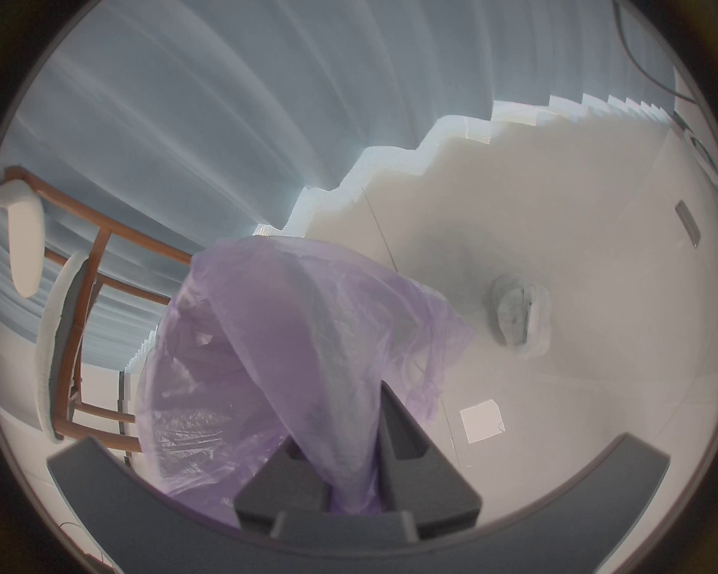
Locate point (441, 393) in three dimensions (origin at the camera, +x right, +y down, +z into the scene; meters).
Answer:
(0.114, 0.148, 0.235)

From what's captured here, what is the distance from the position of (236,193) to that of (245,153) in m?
0.090

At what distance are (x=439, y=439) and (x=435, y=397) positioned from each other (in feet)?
0.206

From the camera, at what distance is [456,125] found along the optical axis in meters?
0.376

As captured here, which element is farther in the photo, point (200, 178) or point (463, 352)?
point (200, 178)

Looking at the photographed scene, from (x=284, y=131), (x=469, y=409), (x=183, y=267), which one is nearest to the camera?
(x=469, y=409)

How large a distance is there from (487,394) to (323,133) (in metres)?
0.531

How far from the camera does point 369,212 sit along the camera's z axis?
1.318 feet

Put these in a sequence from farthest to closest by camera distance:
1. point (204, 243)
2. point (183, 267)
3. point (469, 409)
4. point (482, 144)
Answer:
1. point (183, 267)
2. point (204, 243)
3. point (482, 144)
4. point (469, 409)

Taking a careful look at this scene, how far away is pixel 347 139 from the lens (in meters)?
0.379

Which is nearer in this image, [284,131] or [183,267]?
[284,131]

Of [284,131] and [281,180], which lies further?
[281,180]

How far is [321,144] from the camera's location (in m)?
0.334

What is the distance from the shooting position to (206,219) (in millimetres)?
414

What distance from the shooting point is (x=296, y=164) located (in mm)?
385

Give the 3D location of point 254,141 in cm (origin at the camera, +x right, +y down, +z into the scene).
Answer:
(-23.0, -32.0, 33.0)

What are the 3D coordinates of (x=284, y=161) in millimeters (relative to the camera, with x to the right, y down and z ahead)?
(-178, -300, 396)

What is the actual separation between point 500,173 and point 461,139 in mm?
151

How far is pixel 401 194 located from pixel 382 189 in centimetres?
5.1

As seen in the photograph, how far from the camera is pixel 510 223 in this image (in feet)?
0.867

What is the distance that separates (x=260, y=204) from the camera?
39.5 cm

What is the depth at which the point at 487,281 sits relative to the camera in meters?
0.258

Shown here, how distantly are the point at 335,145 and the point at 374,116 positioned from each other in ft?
0.352
